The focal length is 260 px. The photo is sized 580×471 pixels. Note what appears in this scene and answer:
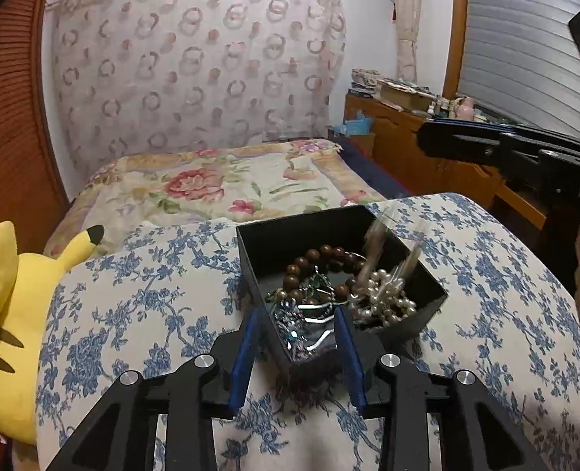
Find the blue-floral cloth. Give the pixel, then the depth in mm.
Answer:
(140,281), 229 mm

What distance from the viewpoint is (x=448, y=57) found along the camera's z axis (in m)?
1.309

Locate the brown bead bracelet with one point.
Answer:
(319, 256)

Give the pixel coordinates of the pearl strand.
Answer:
[381,297]

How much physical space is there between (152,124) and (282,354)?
6.555 feet

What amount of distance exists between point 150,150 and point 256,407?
2.034 meters

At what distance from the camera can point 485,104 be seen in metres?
1.229

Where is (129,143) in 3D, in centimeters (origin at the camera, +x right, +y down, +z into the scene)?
(-122.4, -71.6, 159.5)

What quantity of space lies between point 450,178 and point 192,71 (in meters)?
1.852

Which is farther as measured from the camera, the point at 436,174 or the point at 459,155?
the point at 436,174

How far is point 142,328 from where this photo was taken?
18.8 cm

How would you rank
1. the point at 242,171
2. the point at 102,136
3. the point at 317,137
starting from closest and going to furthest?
the point at 242,171, the point at 102,136, the point at 317,137

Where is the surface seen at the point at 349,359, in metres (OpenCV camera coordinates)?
(0.021, 0.044, 0.082)

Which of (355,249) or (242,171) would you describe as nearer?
(355,249)

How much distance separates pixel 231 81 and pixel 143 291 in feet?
6.194

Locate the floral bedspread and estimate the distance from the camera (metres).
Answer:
[222, 186], 0.978 metres

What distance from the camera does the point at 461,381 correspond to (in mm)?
58

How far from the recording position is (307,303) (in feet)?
0.660

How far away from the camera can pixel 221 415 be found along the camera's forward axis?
0.062 m

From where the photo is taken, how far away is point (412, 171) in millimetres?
1531

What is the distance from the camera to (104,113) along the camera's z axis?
1.363 meters
